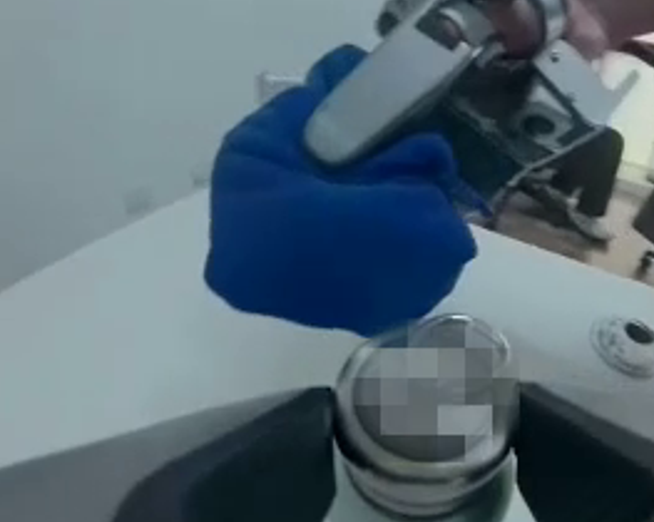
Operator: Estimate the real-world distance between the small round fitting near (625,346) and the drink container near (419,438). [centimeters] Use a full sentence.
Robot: The straight-line distance between the small round fitting near (625,346) and the drink container near (419,438) is 26.7cm.
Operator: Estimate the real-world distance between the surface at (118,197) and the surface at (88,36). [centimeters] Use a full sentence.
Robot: The straight-line distance between the surface at (118,197) and the surface at (88,36) is 54.3cm.
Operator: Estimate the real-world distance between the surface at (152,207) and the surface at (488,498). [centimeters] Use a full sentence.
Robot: The straight-line distance between the surface at (152,207) and the surface at (488,498) is 152.0cm.
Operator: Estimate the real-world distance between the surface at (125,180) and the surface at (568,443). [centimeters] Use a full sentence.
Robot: The straight-line distance between the surface at (125,180) and the surface at (568,443) is 147.0cm.
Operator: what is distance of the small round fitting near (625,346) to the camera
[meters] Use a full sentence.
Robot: The small round fitting near (625,346) is at a depth of 0.238m.
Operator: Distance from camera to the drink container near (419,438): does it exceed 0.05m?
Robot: yep
